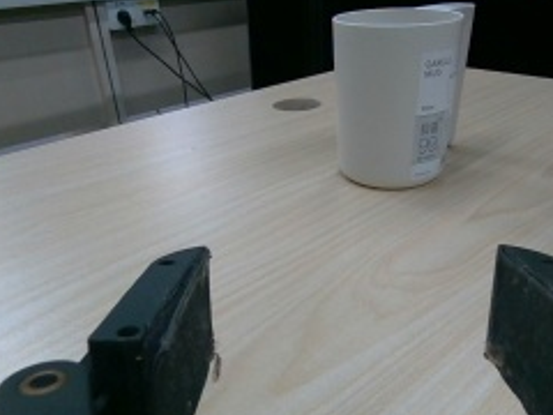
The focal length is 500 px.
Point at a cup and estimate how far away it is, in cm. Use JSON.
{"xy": [397, 42], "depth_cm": 26.3}
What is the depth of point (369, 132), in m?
0.296
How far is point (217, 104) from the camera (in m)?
0.504
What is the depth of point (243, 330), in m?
0.201
